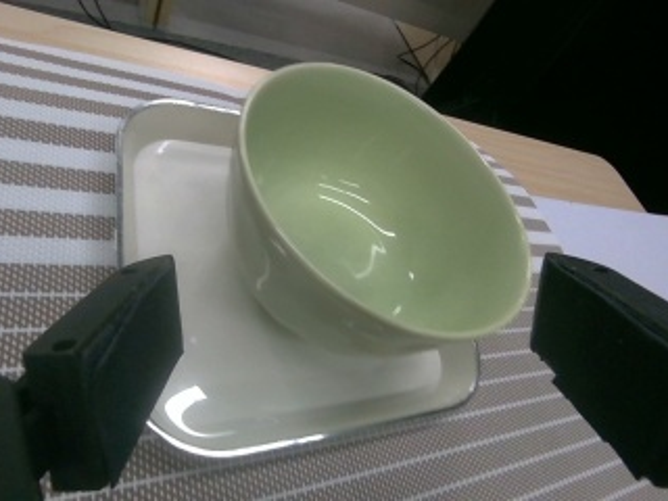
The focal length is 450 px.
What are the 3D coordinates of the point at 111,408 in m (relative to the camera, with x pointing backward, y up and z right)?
(-0.065, -0.023, -0.033)

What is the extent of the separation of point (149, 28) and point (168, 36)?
57 millimetres

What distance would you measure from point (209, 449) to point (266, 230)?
0.068m

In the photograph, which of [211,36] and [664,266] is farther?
[211,36]

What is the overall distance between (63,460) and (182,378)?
9.5 cm

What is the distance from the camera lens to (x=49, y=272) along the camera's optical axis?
0.152 metres

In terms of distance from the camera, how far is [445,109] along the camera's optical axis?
55.58 inches

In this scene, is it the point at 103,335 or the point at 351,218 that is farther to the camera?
the point at 351,218

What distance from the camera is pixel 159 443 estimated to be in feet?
0.466

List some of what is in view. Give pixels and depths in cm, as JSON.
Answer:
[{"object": "bowl", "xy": [376, 209], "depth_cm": 22.4}]

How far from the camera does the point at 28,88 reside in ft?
0.621

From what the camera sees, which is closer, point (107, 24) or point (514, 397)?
point (514, 397)

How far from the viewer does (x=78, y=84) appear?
0.686ft

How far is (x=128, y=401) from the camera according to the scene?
0.231 feet

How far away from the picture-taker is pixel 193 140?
213 mm

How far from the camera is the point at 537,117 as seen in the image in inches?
54.92

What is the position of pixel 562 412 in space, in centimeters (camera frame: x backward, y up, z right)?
(-24.5, -8.6, 12.1)

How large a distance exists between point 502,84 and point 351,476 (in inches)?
54.40
